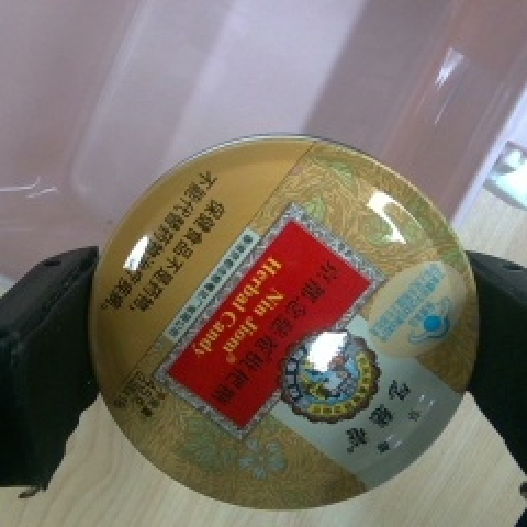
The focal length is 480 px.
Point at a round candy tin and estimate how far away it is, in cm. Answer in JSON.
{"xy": [284, 293], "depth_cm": 8.1}
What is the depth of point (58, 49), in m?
0.194
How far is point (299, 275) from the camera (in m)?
0.080
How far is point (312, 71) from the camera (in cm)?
23.5
